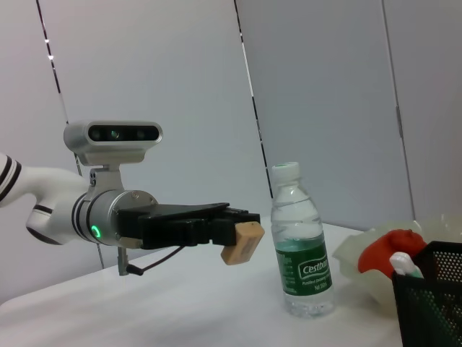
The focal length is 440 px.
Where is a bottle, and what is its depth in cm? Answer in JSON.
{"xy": [302, 249], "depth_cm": 49.5}
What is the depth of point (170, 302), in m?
0.641
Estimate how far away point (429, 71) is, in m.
0.600
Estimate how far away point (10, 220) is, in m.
0.834
